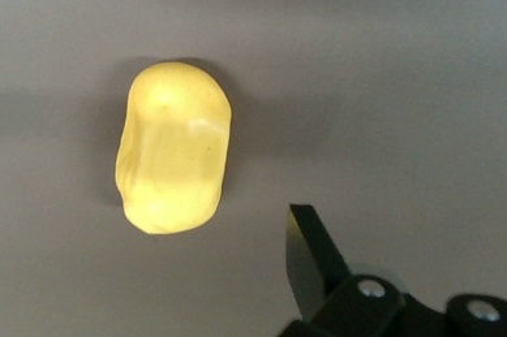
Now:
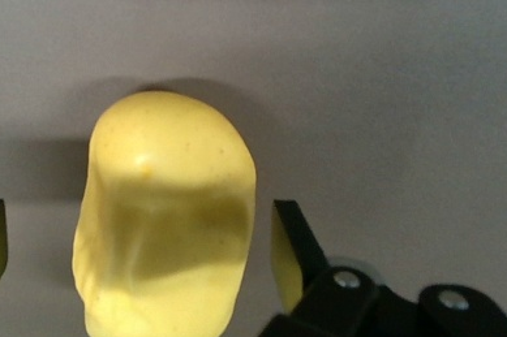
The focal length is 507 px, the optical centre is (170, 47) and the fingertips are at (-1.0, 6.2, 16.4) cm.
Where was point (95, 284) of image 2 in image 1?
[132, 177]
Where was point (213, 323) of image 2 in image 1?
[205, 202]
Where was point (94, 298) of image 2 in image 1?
[131, 185]
